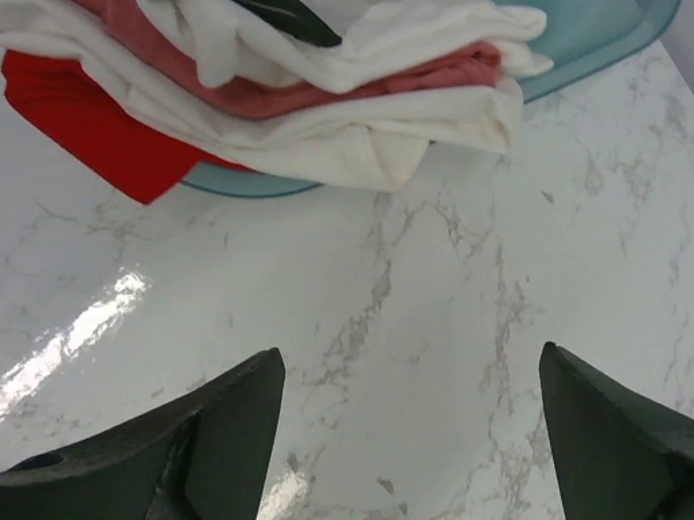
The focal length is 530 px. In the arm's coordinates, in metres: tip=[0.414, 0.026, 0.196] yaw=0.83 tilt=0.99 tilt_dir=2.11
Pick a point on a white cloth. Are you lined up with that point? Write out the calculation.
White cloth: pixel (363, 144)
Where the gripper would land if lowered straight down: (294, 342)
Gap right in the picture ≈ 0.010 m
Gap up in the picture ≈ 0.087 m
Picture right, in the arm's axes = (cos(yaw), sin(yaw)) = (cos(0.83), sin(0.83)) = (0.675, 0.738)
Picture up, in the arm's axes = (-sin(yaw), cos(yaw)) = (-0.738, 0.675)
Move = gap right * picture right + gap up * picture up = 0.010 * (0.675, 0.738) + 0.087 * (-0.738, 0.675) = (-0.057, 0.066) m
Target = tip + move = (0.414, 0.026) + (-0.057, 0.066) = (0.357, 0.092) m
Distance to move = sqrt((-0.057)^2 + 0.066^2) = 0.087 m
Lined up (within 0.02 m)? 0.087 >= 0.02, so no
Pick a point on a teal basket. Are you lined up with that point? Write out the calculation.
Teal basket: pixel (607, 12)
Where the gripper would land if lowered straight down: (294, 342)
Gap right in the picture ≈ 0.233 m
Gap up in the picture ≈ 0.247 m
Picture right, in the arm's axes = (cos(yaw), sin(yaw)) = (cos(0.83), sin(0.83)) = (0.675, 0.738)
Picture up, in the arm's axes = (-sin(yaw), cos(yaw)) = (-0.738, 0.675)
Move = gap right * picture right + gap up * picture up = 0.233 * (0.675, 0.738) + 0.247 * (-0.738, 0.675) = (-0.025, 0.339) m
Target = tip + move = (0.414, 0.026) + (-0.025, 0.339) = (0.389, 0.365) m
Distance to move = sqrt((-0.025)^2 + 0.339^2) = 0.340 m
Lined up (within 0.02 m)? 0.340 >= 0.02, so no
